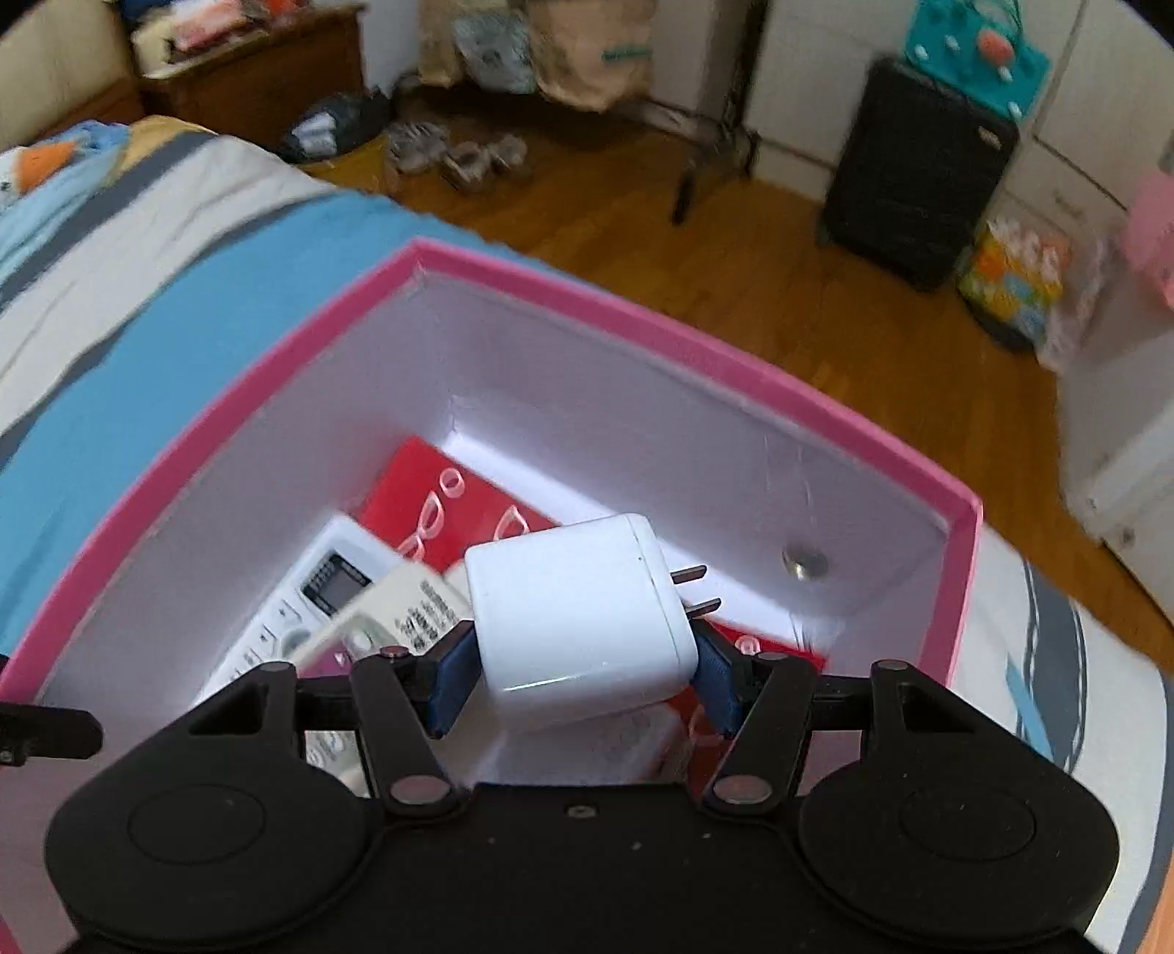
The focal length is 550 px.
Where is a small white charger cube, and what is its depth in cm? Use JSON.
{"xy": [580, 621], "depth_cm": 12.3}
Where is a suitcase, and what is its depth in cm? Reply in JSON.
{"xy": [923, 160], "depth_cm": 81.1}
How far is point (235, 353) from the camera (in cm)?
28.9
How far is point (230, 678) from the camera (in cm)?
17.2
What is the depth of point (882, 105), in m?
0.764
